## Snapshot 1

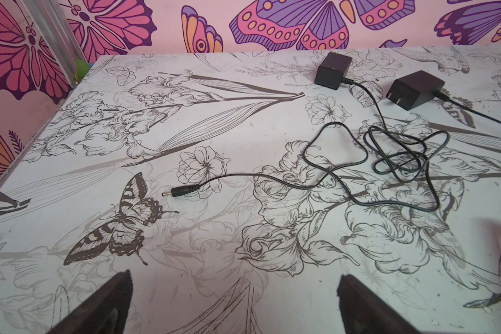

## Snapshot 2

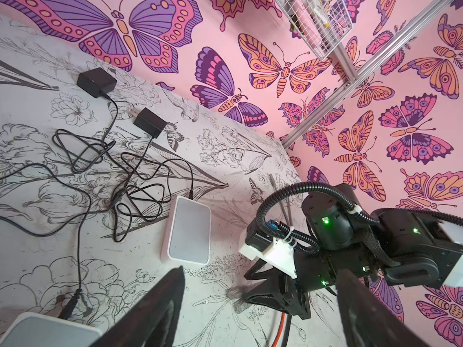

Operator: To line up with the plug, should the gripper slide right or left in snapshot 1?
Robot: right
